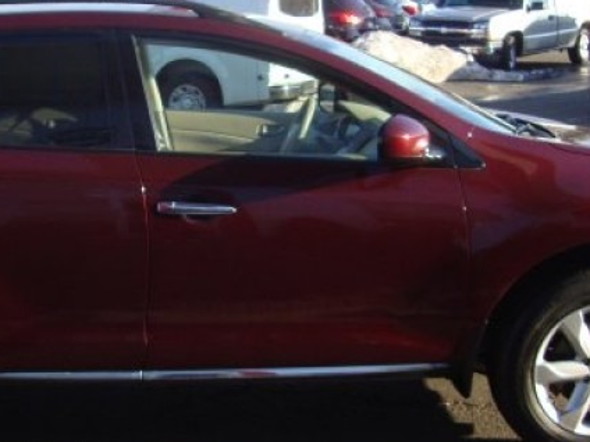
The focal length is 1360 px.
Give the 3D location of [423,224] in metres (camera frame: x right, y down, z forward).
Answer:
(0.48, 0.01, 5.19)

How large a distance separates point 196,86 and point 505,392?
68.0 inches

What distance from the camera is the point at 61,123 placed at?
17.1 ft

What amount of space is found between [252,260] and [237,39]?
885 millimetres

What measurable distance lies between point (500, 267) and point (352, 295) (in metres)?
0.57

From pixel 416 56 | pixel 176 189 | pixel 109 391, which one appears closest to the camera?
pixel 176 189

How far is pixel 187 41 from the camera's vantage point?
5333 millimetres

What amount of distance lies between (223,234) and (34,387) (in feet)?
3.32

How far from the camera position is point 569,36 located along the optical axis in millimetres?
28226

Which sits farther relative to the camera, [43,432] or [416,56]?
[416,56]

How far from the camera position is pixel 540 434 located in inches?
211

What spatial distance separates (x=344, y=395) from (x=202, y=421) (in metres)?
0.74

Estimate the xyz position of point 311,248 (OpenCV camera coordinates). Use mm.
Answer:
(59, 103, 5157)

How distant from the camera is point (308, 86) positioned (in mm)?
5412

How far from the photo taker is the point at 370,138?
5.30m

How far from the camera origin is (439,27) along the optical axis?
2661 cm

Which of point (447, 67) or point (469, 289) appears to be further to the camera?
point (447, 67)

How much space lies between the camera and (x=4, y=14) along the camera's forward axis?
5.38 meters

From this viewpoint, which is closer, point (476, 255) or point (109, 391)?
point (476, 255)

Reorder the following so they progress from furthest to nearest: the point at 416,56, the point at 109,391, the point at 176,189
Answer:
the point at 416,56
the point at 109,391
the point at 176,189

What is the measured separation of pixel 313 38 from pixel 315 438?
168 centimetres

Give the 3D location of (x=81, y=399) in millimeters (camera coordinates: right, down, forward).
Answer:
(-1006, 843, 6351)

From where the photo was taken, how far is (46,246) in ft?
16.7
